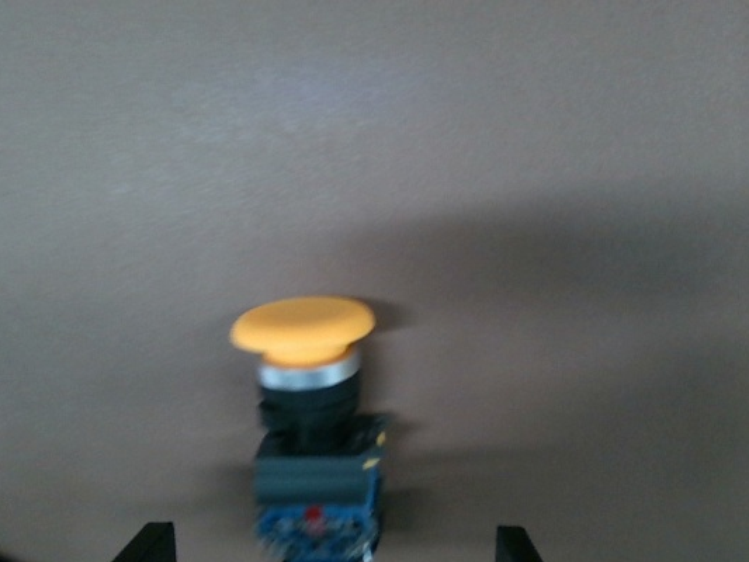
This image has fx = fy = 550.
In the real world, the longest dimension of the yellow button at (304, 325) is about 4.1 cm.
